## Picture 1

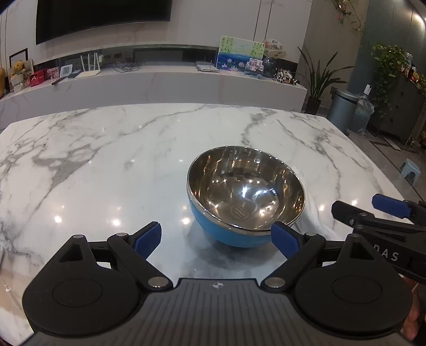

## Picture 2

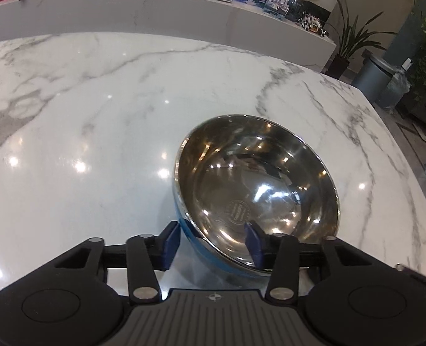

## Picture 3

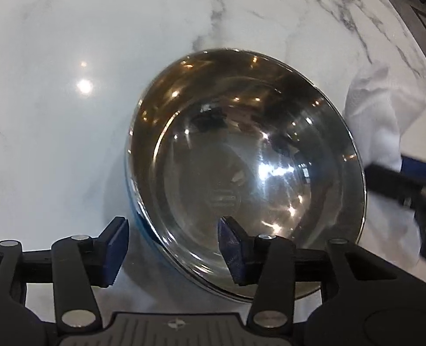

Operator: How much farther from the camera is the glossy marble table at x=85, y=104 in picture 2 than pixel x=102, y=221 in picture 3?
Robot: 0.044 m.
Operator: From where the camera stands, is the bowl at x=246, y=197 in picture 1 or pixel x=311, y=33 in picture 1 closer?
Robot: The bowl at x=246, y=197 in picture 1.
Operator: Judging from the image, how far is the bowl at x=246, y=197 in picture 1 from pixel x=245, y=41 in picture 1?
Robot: 1.596 m.
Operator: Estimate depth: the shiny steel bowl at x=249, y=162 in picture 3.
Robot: 0.186 m.
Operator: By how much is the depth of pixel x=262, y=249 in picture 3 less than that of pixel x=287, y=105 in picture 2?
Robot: 0.250 m.
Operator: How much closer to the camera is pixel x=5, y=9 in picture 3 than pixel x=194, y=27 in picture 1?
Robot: 0.994 m.
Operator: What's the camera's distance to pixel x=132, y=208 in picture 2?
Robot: 0.193 m.
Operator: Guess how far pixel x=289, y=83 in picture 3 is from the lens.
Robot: 0.183 m.
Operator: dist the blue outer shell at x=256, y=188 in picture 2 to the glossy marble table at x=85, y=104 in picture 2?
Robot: 0.223 m.
